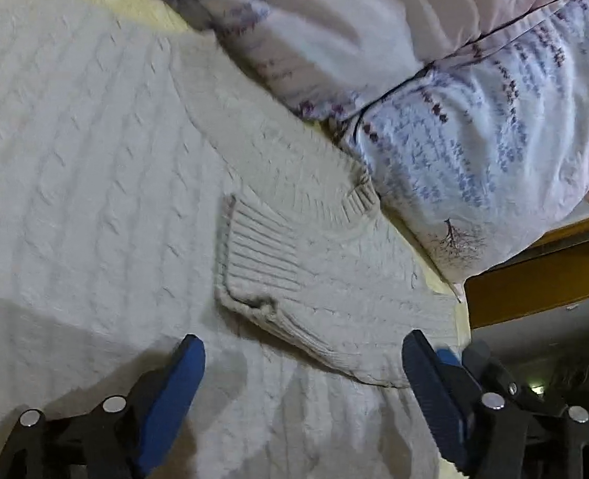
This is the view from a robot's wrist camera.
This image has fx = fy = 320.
Prompt: which is deeper point column 473, row 143 or point column 152, row 423
Response: point column 473, row 143

Prompt: Compared with point column 131, row 427, is point column 83, row 342 closer to the camera?
Response: nope

Prompt: I want to know how far point column 430, row 234 is from the camera. I need it in centimetres. A rough figure will do.
Response: 38 cm

Prompt: Distance of point column 83, row 342 relative to point column 152, row 423? I need it in centimetres. A rough figure will do.
Response: 4 cm

Prompt: Estimate how far point column 512, row 35 lies from point column 430, row 234 in the physical scene. I need it in centimetres. A rough figure will do.
Response: 26 cm

Prompt: Check whether the distance from the camera to point column 238, row 76 exceeds 10 cm.
Response: yep

Prompt: Find the distance between point column 512, row 35 and the camera. I need it in centimetres. A rough figure will do.
Response: 21 cm

